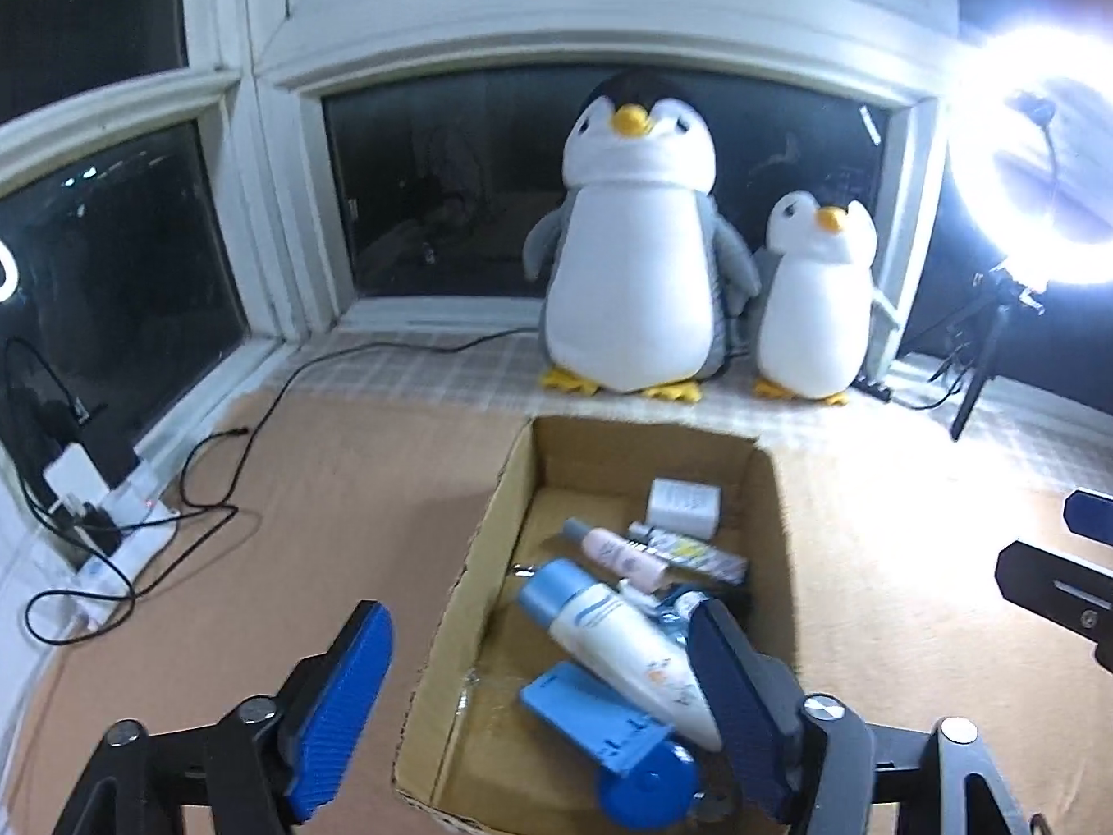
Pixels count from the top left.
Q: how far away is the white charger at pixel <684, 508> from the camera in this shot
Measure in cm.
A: I'd say 32.3cm.
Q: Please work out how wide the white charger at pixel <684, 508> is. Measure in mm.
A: 48mm wide.
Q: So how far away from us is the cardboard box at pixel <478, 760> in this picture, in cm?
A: 23.1cm or so.
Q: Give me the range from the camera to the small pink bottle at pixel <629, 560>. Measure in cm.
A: About 30.0cm.
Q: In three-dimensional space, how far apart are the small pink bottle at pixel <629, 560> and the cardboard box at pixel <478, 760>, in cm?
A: approx 14.7cm
